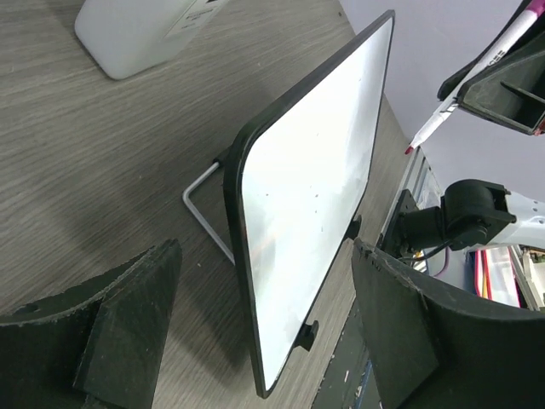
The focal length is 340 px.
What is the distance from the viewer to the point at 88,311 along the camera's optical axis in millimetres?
73

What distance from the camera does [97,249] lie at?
0.674 ft

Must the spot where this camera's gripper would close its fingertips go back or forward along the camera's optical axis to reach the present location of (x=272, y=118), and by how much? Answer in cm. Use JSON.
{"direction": "back", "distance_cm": 1.9}

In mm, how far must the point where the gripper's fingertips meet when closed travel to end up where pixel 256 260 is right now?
9

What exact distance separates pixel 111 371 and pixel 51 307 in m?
0.02

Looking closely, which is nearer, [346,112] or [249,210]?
[249,210]

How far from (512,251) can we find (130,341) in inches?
54.47

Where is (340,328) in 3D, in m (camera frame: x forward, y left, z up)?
(0.366, -0.073, -0.134)

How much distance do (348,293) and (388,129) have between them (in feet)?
1.27

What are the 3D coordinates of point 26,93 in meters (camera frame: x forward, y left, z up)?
(0.200, 0.149, 0.068)

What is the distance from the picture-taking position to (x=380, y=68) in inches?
11.53

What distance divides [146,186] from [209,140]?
3.18 inches

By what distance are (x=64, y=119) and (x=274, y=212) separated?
0.16 m

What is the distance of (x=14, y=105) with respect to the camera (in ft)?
0.63

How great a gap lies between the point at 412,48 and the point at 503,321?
0.72 m

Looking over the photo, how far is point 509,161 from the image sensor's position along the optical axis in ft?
2.29

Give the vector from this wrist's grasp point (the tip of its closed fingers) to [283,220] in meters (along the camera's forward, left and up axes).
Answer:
(0.022, -0.008, 0.011)

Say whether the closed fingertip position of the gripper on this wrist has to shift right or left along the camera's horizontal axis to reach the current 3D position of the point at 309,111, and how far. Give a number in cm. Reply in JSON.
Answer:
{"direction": "right", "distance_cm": 2.1}

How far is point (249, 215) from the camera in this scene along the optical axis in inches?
5.28

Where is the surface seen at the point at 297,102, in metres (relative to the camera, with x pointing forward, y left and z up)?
(0.148, -0.011, 0.046)

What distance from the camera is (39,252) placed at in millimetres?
183

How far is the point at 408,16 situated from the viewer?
62.9 cm

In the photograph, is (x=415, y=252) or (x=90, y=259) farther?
(x=415, y=252)

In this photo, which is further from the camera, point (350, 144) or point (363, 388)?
point (363, 388)

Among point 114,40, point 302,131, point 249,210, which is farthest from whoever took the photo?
point 114,40

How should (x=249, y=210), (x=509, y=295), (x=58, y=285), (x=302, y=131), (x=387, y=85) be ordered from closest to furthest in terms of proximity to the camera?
(x=249, y=210)
(x=302, y=131)
(x=58, y=285)
(x=387, y=85)
(x=509, y=295)

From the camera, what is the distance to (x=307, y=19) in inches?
20.33
